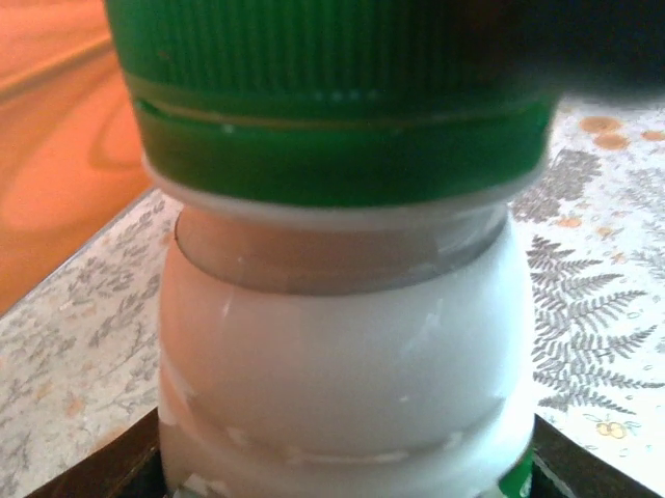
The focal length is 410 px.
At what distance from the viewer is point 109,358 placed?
357mm

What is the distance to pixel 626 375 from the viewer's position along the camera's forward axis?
0.242 m

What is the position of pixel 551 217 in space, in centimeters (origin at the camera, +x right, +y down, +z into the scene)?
(19.3, -2.7, 35.6)

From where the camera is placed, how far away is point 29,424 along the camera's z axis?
0.323 meters

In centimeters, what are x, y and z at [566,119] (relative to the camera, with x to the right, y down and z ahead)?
(27.2, -15.0, 46.8)

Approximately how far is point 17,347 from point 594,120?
659 millimetres

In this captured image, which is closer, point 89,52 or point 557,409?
point 557,409

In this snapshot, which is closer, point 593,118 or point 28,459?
point 28,459

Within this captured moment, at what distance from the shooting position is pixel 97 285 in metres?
0.446

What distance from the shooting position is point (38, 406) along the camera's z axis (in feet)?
1.098

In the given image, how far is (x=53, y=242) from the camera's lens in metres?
0.527

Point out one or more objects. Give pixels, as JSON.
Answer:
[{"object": "white bottle", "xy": [343, 363]}]

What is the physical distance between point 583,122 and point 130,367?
20.86 inches

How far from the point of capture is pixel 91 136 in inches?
21.96

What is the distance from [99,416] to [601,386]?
35.4 centimetres

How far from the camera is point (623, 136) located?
1.377 ft

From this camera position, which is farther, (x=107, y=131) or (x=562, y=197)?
(x=107, y=131)

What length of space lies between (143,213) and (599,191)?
0.532 m
